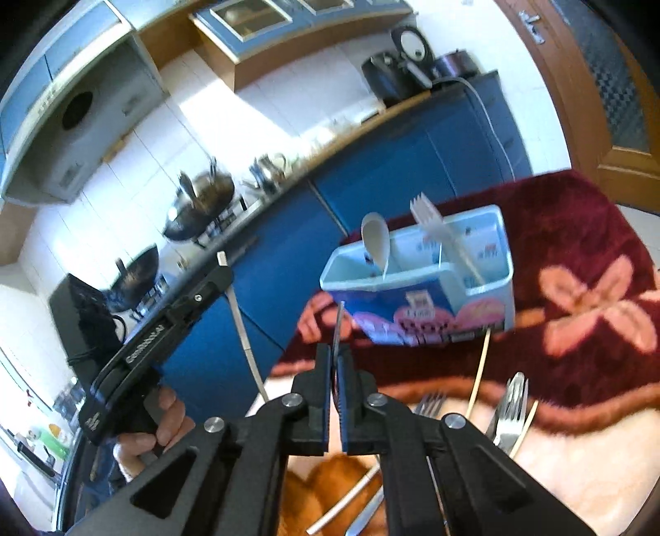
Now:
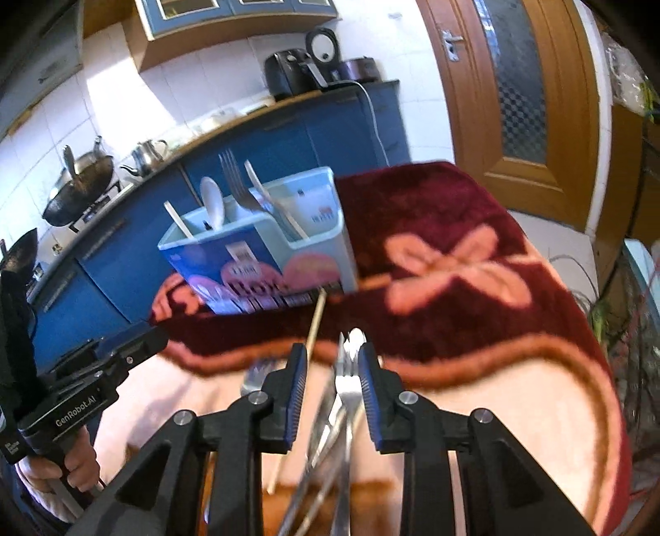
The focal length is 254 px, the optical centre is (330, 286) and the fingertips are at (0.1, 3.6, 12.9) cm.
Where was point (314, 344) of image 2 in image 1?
[480, 384]
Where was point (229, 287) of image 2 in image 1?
[399, 324]
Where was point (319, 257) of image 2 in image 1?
[490, 301]
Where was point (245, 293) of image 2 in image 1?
[413, 331]
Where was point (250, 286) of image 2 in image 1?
[421, 325]
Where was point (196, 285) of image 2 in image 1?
[362, 319]
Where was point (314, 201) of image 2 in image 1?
[481, 239]
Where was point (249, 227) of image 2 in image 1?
[432, 278]
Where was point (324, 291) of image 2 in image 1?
[489, 330]
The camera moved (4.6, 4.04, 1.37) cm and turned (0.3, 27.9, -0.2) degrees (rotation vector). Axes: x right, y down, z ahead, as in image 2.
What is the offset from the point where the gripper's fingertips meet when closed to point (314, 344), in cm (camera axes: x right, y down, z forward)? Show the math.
Match in image 1: (480, 384)
Lens distortion: too large to triangulate
Depth: about 21.6 cm
Right of the camera = (x - centre x) * depth / focal length = (314 - 330) * 21.6 / 254 = -1.4 cm
Down from the camera = (y - centre y) * depth / focal length = (344 - 286) * 21.6 / 254 = 4.9 cm
From the fingertips = (right, down, depth) - fingertips = (-1.4, 4.9, 21.6) - (0.1, 3.6, 12.9) = (-1.5, 1.3, 8.7) cm
Would the fingertips close on that exact spot? no
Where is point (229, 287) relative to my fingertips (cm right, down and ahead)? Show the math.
Match in image 1: (399, 324)
Lens distortion: too large to triangulate
Depth: about 24.0 cm
Right of the camera: about -10.1 cm
Down from the camera: about 0.1 cm
From the fingertips = (right, down, depth) - fingertips = (-10.1, 0.1, 24.0) - (0.1, 3.6, 12.9) = (-10.2, -3.5, 11.1) cm
Would the fingertips close on that exact spot? no
